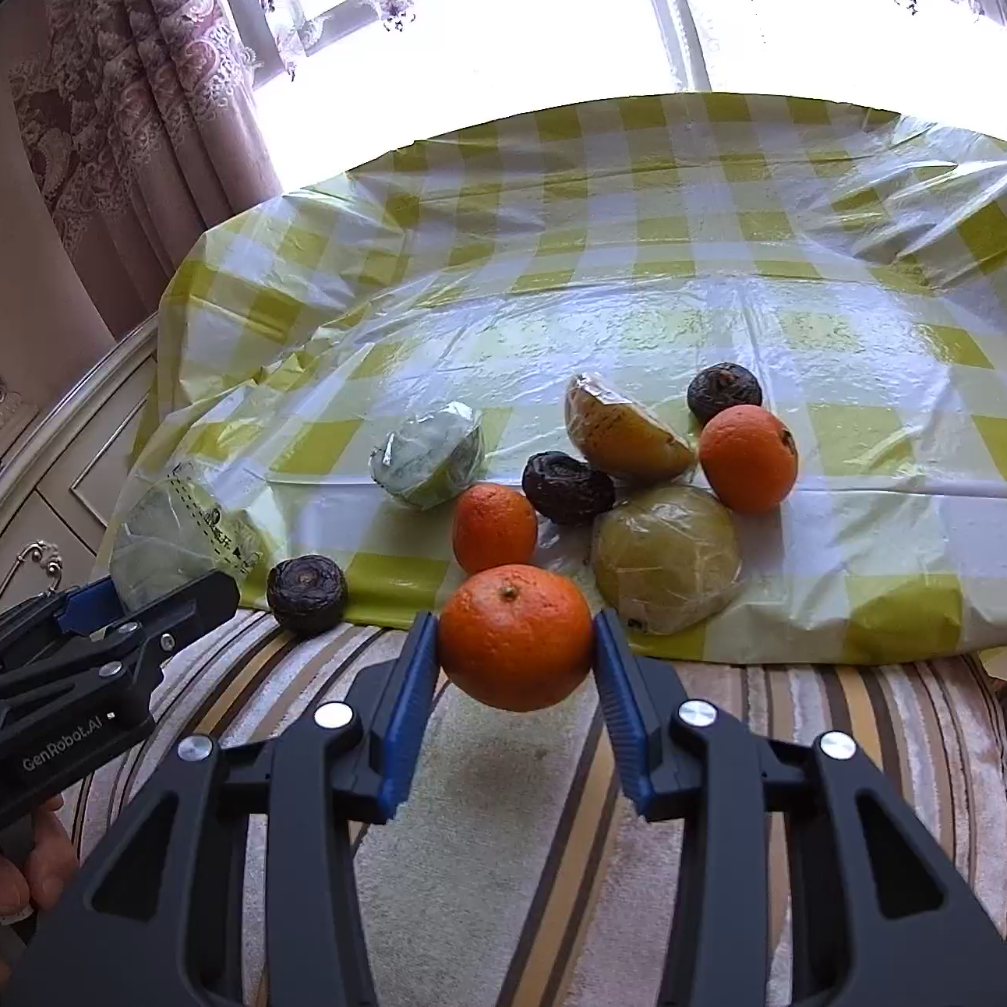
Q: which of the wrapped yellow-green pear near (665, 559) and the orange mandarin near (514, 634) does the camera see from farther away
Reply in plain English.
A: The wrapped yellow-green pear is deeper.
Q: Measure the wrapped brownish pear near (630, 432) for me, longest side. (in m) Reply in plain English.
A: It's 0.05 meters long.
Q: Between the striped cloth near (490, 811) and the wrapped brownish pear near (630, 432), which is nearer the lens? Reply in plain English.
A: The striped cloth, it seems.
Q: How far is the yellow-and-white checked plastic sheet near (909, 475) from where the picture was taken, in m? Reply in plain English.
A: Around 0.17 meters.
